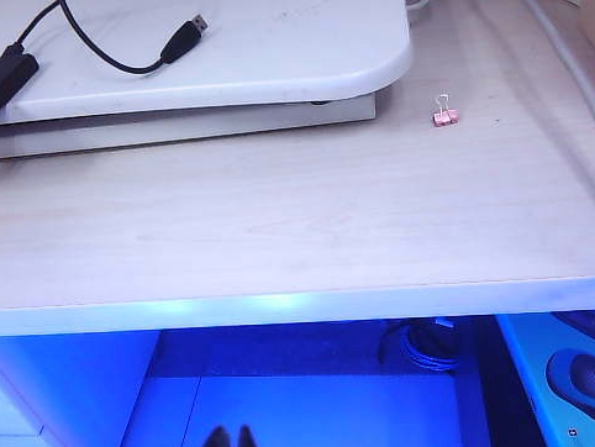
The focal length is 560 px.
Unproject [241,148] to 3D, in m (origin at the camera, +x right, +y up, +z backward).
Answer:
(-0.043, 0.057, -0.427)

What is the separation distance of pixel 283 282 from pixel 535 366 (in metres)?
0.346

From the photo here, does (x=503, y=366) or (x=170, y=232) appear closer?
(x=170, y=232)

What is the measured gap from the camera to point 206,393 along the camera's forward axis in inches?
44.81

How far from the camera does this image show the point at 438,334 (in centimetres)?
111.1

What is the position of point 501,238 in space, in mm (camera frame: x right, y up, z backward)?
(112, -8, -310)

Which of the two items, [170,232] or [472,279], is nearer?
[472,279]

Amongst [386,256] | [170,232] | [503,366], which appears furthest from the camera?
[503,366]

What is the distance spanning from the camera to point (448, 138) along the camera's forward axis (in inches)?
15.32

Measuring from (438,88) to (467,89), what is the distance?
0.022 meters

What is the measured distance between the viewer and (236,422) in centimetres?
108.0

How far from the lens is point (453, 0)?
569 millimetres

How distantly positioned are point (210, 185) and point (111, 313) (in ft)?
0.376

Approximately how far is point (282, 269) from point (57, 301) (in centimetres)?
13.8

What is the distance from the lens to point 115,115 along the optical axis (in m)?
0.431

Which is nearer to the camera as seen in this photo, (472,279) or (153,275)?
(472,279)

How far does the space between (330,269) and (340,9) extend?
237mm

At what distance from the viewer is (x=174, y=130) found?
434 mm

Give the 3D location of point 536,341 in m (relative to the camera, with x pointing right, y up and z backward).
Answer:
(0.237, -0.117, -0.567)

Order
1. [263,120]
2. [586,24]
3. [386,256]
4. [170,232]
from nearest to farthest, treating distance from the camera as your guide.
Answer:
1. [386,256]
2. [170,232]
3. [263,120]
4. [586,24]

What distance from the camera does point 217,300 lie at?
0.317 m

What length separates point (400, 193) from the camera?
35.4 cm

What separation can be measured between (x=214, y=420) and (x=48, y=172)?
2.511 ft
